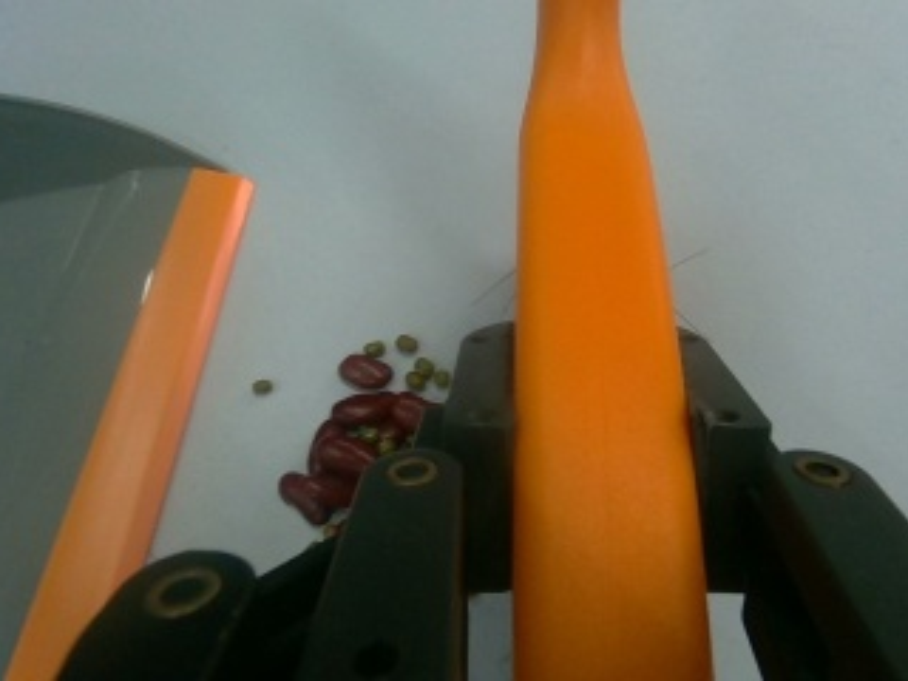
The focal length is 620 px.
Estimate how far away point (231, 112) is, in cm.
19.8
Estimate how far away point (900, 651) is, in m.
0.046
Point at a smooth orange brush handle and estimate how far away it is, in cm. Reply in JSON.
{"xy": [611, 619], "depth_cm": 6.7}
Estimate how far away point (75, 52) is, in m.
0.211
